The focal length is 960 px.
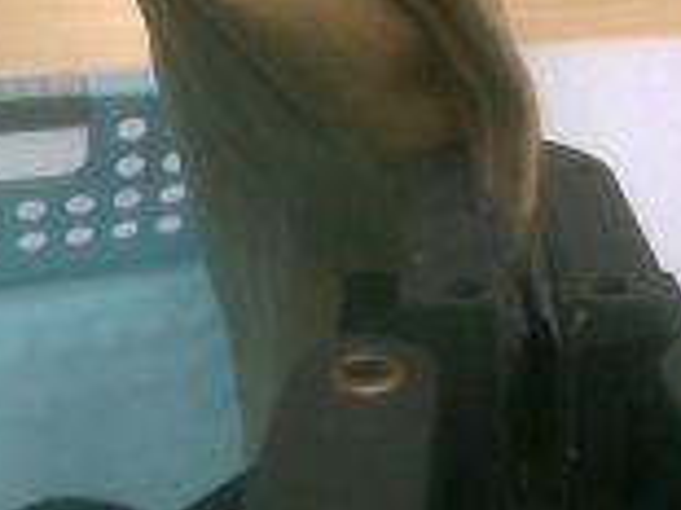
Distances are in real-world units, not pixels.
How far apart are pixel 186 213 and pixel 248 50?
0.768 ft

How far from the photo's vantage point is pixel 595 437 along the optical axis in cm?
8.0

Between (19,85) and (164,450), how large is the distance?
0.396ft

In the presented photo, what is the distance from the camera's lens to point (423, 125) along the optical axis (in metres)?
0.100

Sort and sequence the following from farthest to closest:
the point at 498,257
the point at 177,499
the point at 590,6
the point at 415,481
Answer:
1. the point at 590,6
2. the point at 177,499
3. the point at 498,257
4. the point at 415,481

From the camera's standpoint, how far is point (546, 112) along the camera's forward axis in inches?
17.95

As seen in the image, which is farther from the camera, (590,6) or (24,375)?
(590,6)

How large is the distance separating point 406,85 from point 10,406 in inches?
9.61

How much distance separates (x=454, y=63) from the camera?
9.6 cm

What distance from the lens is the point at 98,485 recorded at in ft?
0.986

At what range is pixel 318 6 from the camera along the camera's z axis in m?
0.095

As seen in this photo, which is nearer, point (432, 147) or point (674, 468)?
point (674, 468)

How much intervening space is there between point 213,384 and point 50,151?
3.67 inches

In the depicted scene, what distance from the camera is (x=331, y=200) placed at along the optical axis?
0.119 m

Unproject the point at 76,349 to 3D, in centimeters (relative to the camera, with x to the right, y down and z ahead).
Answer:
(-8.6, 3.0, 32.4)

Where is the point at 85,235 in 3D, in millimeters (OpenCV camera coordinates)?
(-84, -7, 324)

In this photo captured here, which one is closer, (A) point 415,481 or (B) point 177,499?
(A) point 415,481

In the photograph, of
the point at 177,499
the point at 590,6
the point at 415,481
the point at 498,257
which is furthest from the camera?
the point at 590,6

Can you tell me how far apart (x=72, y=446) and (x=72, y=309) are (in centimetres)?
4.8

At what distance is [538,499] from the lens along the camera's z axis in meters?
0.088

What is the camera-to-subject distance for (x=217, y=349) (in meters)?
0.336

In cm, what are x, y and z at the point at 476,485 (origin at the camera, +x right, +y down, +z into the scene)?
(1.1, 1.9, 8.0)

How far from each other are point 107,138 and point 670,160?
0.928ft
